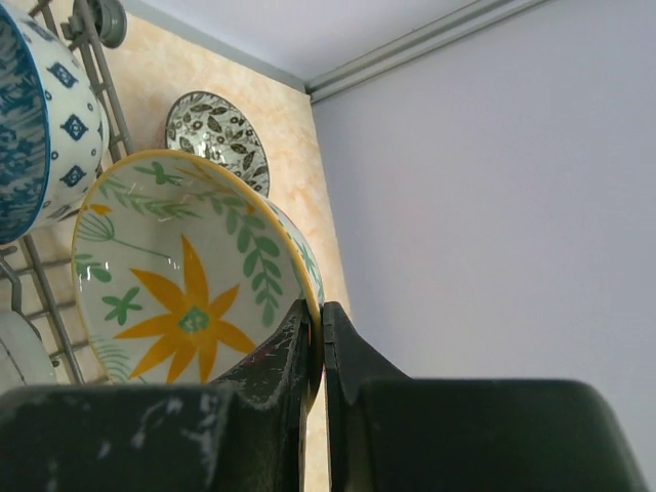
does pixel x=486, y=170 exceed 100 centimeters in distance from the camera no
the depth at pixel x=35, y=321? Answer in a sentence. The z-distance from the camera to pixel x=35, y=321 is 24.7 centimeters.
Judging by depth only, is pixel x=583, y=40 nearer to the viewer than pixel x=335, y=124? yes
Pixel x=417, y=189 and pixel x=137, y=360: which of them is farther from the lens? Answer in a sentence. For pixel x=417, y=189 versus pixel x=137, y=360, the deeper object is pixel x=417, y=189.
Guess how far pixel x=171, y=196 is from the lens. Answer in a sentence. The range from the camera to pixel x=171, y=196 is 16.7 centimeters.
Please compute the straight-line distance between pixel x=171, y=196 and pixel x=486, y=170. Answer in a sentence. Measured point to point, pixel x=171, y=196 and pixel x=486, y=170 are 46.5 centimeters apart.
